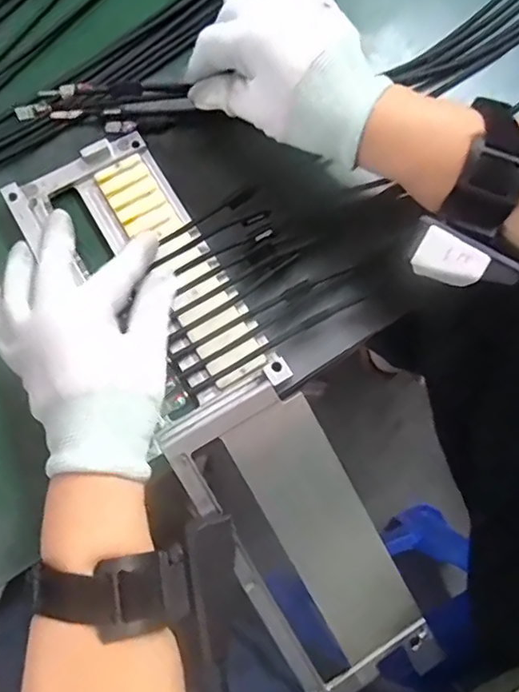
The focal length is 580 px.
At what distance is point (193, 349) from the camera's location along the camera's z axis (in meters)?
0.356

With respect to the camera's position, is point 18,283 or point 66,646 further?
point 18,283

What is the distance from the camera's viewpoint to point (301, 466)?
1.156 feet

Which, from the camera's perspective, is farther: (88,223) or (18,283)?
(88,223)

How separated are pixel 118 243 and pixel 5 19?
0.693 feet

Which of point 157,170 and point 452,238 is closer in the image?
point 452,238

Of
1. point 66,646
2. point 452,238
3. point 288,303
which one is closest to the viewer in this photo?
point 66,646

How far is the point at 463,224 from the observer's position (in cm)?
32.8

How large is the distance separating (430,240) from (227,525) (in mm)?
194

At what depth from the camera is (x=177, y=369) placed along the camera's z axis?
356mm

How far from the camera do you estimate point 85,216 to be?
15.30 inches

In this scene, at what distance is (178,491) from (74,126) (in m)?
0.266

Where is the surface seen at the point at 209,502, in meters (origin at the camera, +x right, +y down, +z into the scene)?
(-0.029, 0.091, 0.342)

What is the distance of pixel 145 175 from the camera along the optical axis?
389 mm

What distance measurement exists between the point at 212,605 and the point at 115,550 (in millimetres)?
64

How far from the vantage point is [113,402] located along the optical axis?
305 mm

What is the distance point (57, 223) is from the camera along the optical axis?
0.360 m

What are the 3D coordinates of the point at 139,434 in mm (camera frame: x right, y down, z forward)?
(-63, 47, 308)

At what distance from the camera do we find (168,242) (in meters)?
0.369

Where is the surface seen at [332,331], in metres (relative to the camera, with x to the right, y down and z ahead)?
(0.047, -0.010, 0.369)

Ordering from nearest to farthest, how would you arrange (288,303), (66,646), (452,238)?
(66,646) < (452,238) < (288,303)

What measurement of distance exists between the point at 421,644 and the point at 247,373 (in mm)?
209

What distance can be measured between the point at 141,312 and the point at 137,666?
18.4cm
